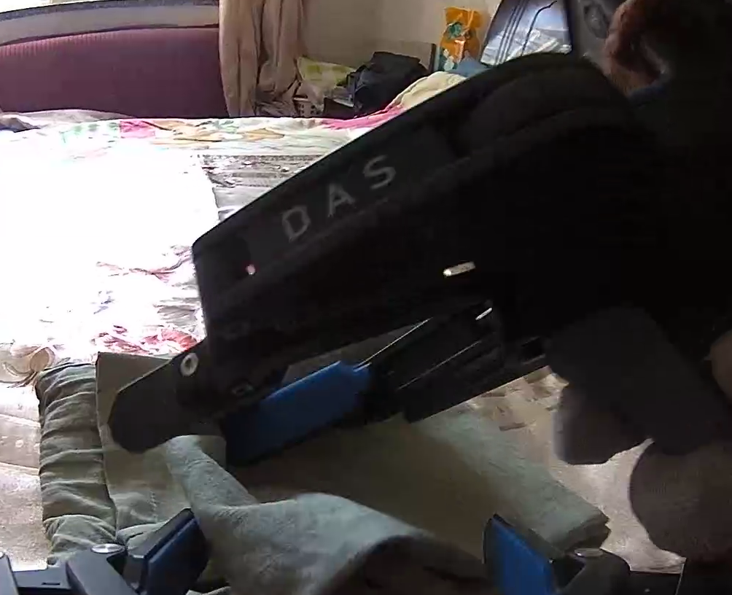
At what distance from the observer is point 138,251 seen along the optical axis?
484 mm

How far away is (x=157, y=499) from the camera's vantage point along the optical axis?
0.17 metres

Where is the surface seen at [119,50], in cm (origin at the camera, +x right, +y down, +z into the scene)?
(-96.2, -104.2, 188.7)

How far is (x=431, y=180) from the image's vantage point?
0.224 feet

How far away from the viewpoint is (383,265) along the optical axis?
0.07 meters

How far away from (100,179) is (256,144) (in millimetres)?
350

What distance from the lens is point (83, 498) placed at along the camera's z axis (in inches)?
6.62

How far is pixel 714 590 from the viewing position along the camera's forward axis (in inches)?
2.69

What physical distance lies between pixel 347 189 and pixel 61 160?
3.037ft

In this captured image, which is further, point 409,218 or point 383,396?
point 383,396

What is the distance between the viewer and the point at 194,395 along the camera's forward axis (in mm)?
110

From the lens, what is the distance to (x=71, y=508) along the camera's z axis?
0.17m

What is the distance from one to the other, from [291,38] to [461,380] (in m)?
2.37

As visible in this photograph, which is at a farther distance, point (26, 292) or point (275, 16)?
point (275, 16)

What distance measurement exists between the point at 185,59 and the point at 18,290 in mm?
1968

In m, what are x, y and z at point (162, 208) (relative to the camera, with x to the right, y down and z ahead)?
(-0.232, -0.110, 0.596)

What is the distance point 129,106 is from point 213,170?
59.68 inches

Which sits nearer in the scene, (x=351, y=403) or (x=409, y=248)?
(x=409, y=248)

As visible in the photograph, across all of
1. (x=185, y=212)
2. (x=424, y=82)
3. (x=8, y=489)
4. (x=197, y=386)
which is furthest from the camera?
(x=424, y=82)

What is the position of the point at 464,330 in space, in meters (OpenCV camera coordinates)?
(0.027, 0.009, 0.147)

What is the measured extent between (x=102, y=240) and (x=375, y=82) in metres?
1.40

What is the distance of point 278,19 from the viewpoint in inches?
82.77

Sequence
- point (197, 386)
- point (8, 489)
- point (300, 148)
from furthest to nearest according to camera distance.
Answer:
point (300, 148), point (8, 489), point (197, 386)
